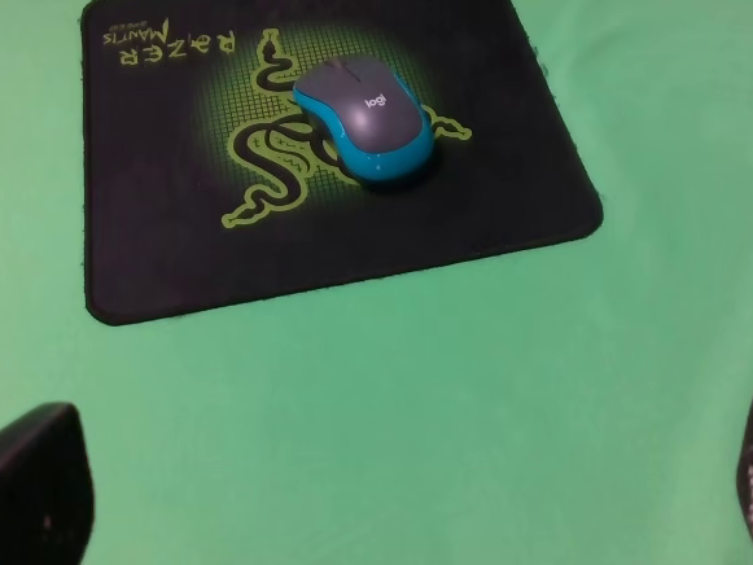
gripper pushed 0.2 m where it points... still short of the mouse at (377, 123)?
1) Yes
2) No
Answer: 1) Yes
